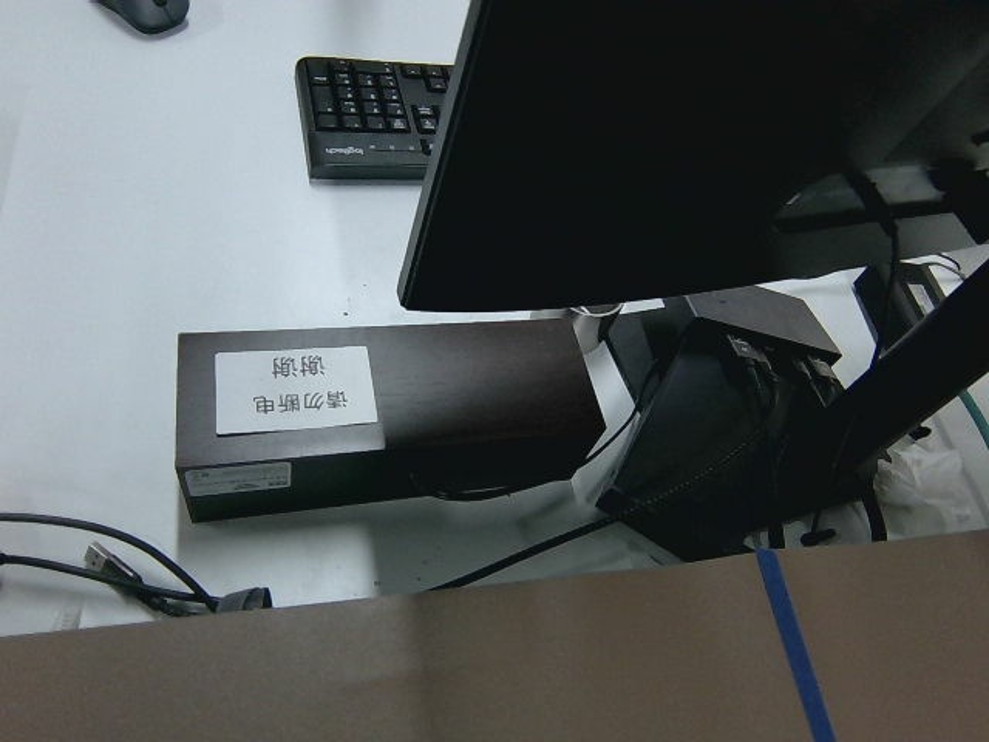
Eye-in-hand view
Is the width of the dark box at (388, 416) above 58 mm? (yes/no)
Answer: yes
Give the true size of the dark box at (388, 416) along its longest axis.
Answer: 225 mm
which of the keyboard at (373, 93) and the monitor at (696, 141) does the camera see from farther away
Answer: the keyboard
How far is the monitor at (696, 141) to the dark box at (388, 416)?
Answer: 204 mm
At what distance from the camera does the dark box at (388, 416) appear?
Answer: 381 mm
